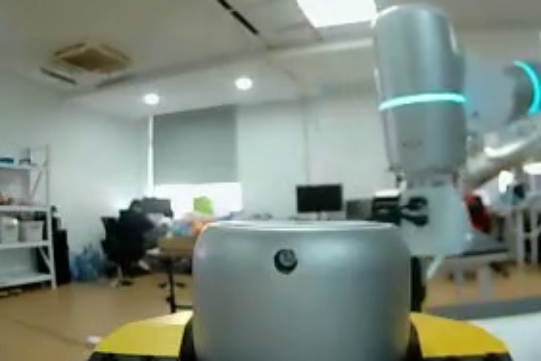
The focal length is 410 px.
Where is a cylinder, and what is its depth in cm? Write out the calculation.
Position in the image: (421, 62)
Edge pixels: (378, 97), (462, 87)
Apparent size = √((462 - 378)² + (97 - 87)²) = 85 px
Real size ≈ 9.6 cm
Distance = focal length · real size / apparent size = 410 · 9.6 / 85 = 46.3 cm
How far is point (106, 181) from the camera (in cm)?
528.0
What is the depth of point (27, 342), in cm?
210.8
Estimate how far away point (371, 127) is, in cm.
511.8
